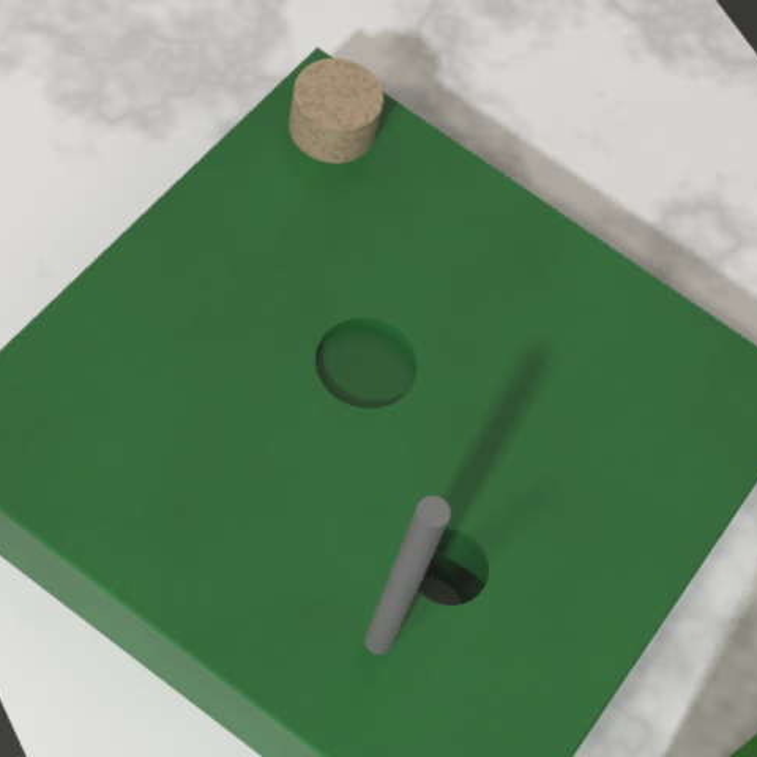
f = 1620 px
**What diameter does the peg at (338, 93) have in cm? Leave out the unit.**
1.7

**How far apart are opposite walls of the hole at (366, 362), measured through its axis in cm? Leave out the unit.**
1.9

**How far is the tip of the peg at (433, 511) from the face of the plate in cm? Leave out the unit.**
5.3

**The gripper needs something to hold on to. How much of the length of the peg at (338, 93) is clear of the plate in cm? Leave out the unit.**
1.1

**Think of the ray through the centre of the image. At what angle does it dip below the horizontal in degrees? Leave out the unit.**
61

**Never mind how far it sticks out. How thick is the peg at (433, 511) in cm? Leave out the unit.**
0.5

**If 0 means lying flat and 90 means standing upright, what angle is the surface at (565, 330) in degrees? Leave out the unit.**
0

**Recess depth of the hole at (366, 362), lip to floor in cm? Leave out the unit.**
0.4

